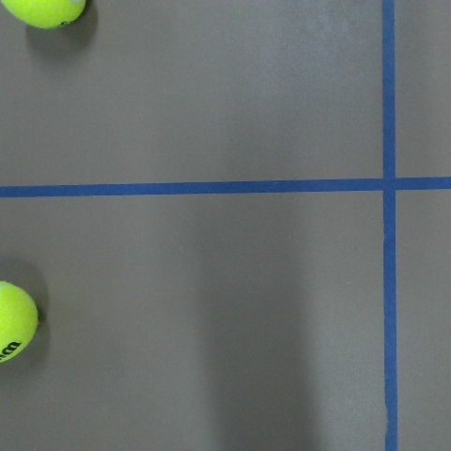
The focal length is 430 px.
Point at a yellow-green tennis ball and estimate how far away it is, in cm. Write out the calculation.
Pixel: (9, 310)
Edge pixels: (10, 284), (10, 358)
Span in the image = 358 − 284 = 74 px
Real span ≈ 6.0 cm
Depth = focal length × real span / span in the image = 430 × 6.0 / 74 = 34.9 cm
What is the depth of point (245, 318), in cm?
37.5
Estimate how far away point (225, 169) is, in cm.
37.6
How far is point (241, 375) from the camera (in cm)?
37.5
